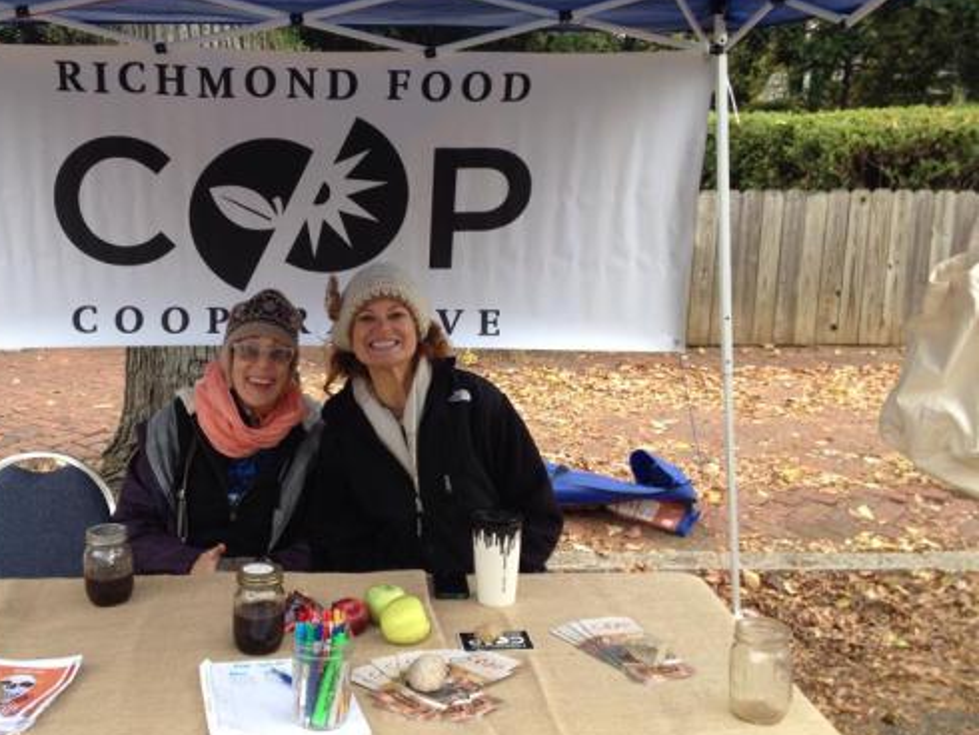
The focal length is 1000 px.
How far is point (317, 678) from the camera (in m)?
1.729
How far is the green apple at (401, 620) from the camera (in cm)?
205.1
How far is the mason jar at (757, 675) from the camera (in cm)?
175.6
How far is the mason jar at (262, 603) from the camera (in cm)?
198.2
